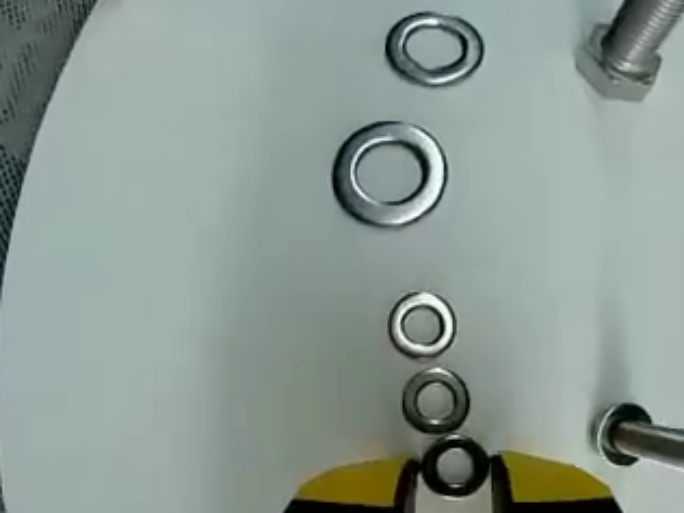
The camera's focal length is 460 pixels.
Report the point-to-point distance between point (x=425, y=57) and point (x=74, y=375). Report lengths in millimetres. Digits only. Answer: 171
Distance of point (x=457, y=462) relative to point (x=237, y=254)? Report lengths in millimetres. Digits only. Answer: 91
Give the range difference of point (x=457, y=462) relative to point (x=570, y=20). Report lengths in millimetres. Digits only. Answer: -32
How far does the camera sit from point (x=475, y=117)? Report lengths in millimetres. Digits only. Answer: 143
